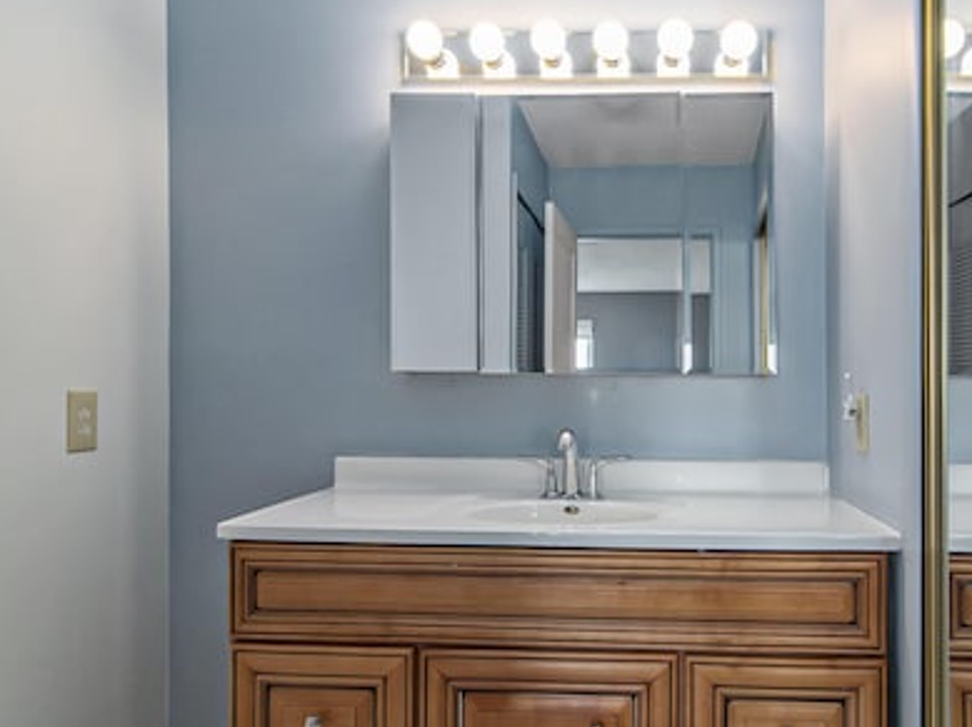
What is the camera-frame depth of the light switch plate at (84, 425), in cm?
196.4
